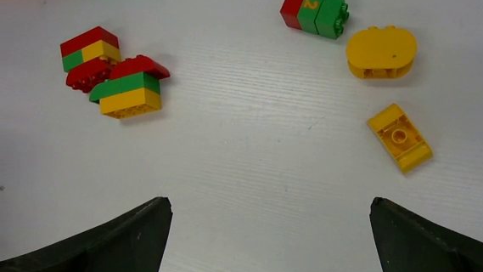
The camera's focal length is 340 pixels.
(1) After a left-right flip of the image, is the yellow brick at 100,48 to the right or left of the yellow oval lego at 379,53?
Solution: right
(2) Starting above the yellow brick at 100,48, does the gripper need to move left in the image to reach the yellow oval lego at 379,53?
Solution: no
